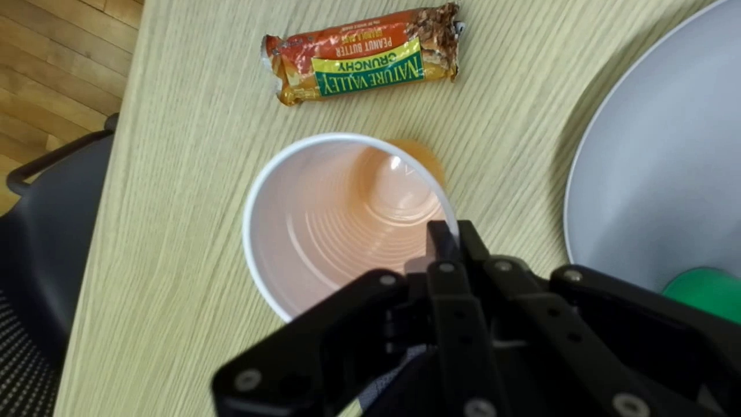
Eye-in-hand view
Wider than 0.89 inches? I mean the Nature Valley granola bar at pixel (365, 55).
yep
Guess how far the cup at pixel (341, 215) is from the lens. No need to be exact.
10 inches
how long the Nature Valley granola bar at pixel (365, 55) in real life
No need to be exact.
5 inches
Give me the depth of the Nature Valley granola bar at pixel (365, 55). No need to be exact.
10 inches
